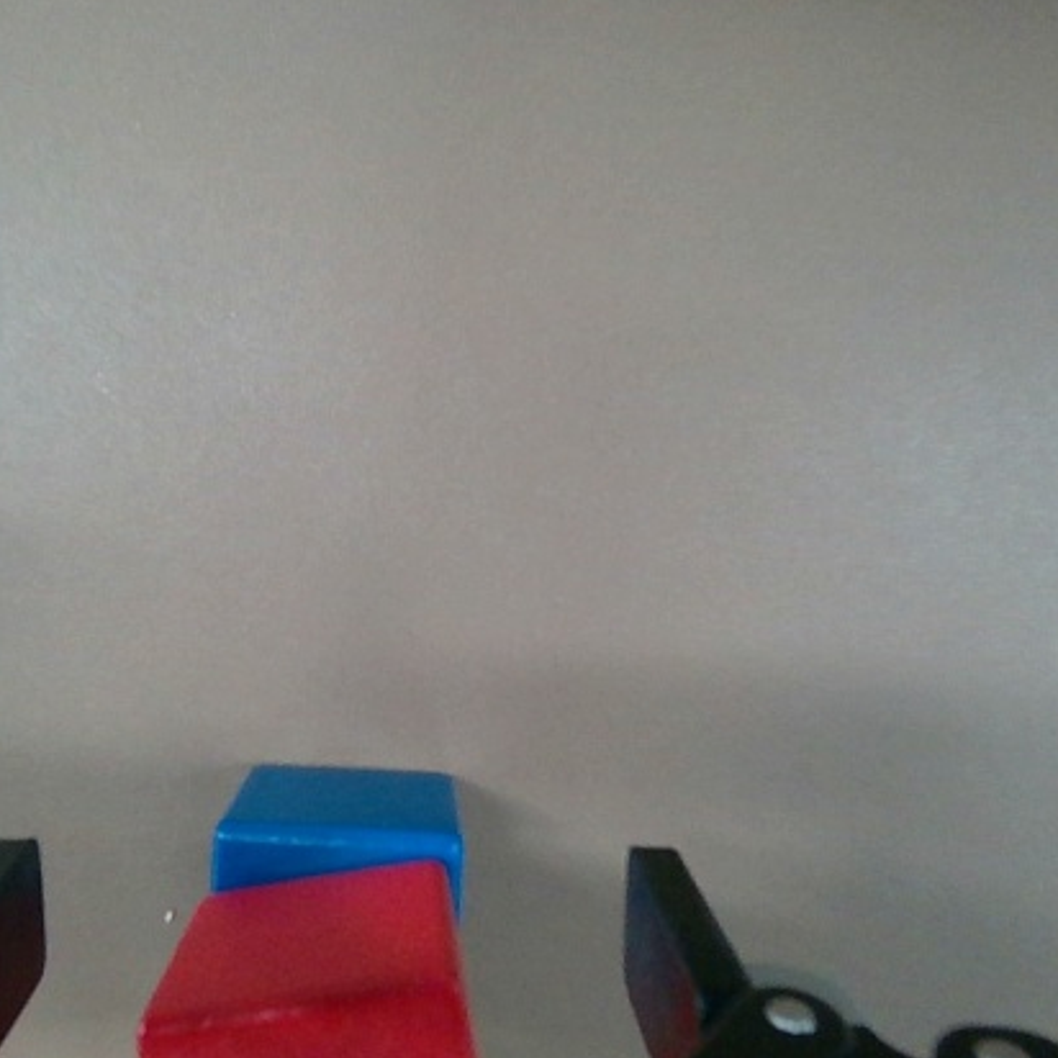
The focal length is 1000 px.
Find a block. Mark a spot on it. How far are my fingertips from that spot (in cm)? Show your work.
Where the fingertips would meet: at (344, 871), depth ≈ 16.4 cm
Block: at (309, 1005), depth ≈ 14.3 cm
Forward = object depth - fingertip depth = 14.3 - 16.4 = -2.1 cm
Right of the fingertips ≈ -0.4 cm
Down from the fingertips ≈ 1.2 cm
Straight-line distance = √(forward² + right² + down²) = √((-2.1)² + (-0.4)² + 1.2²) = 2.5 cm
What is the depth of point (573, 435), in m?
0.24
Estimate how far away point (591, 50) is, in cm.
24.2
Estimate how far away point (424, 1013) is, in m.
0.14
